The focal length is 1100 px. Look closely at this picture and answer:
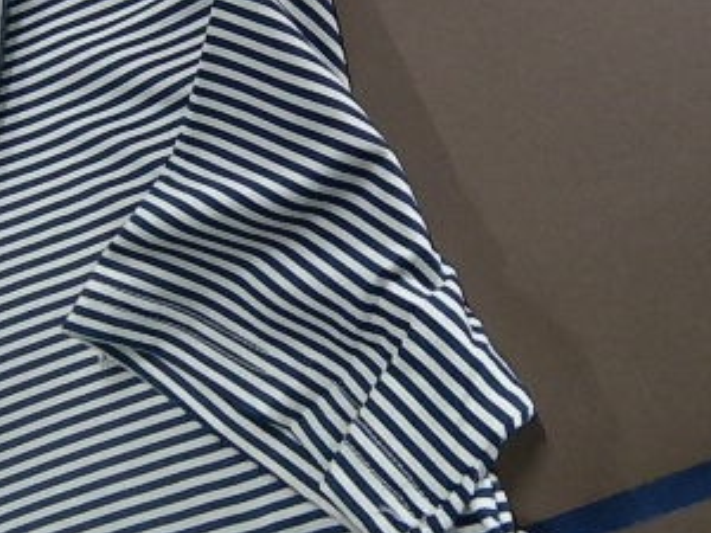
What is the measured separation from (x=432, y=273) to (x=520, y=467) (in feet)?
0.213

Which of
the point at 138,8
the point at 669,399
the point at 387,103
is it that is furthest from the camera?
the point at 138,8

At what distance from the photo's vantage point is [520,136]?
0.349m

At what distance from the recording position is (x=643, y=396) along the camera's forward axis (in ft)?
1.074

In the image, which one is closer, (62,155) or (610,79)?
(610,79)

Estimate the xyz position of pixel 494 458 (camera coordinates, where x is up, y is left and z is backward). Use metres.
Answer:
(-0.056, -0.040, -0.325)

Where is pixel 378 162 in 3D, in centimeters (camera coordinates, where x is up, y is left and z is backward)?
(3.4, -0.7, -35.5)

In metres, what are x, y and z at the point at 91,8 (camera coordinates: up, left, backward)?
(0.100, 0.103, -0.419)

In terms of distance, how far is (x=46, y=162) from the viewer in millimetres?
422

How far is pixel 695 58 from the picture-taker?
329 mm

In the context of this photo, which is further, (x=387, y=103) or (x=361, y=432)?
(x=387, y=103)

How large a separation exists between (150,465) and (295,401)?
0.207ft

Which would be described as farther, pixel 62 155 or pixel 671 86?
pixel 62 155

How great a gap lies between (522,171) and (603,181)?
0.085 ft

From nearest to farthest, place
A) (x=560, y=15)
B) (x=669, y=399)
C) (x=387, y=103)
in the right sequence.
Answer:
(x=669, y=399), (x=560, y=15), (x=387, y=103)

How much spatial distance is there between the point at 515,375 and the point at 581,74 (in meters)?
0.097

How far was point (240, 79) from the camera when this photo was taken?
0.377 m

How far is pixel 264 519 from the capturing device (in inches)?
14.50

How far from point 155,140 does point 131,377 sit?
8.7 centimetres

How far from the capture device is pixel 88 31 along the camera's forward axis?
0.417 metres

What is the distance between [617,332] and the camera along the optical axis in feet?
1.090

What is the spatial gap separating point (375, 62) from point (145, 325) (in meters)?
0.122

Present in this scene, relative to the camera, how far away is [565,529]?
334 millimetres
